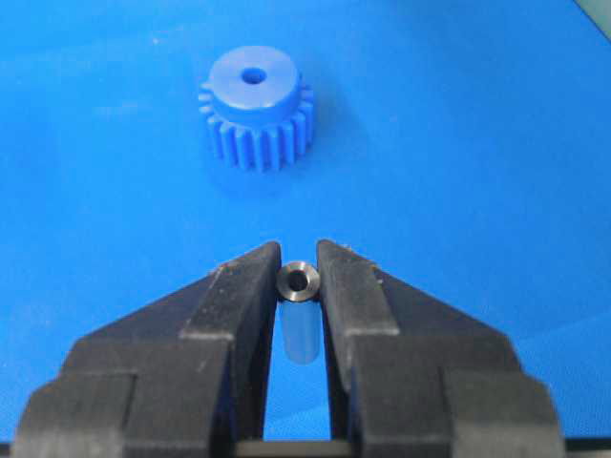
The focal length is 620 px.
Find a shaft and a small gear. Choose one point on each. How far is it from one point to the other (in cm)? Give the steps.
Shaft: pixel (297, 282), depth ≈ 15.5 cm
Small gear: pixel (253, 107), depth ≈ 31.2 cm
Offset in the image plane ≈ 8.0 cm
Depth offset = 31.2 - 15.5 = 15.7 cm
Distance = √(offset in the image plane² + depth offset²) = √(8.0² + 15.7²) = 17.6 cm
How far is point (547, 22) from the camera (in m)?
0.411
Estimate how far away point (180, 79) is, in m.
0.389
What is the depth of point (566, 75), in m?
0.384
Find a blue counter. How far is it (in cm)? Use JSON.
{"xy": [458, 143], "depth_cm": 35.8}
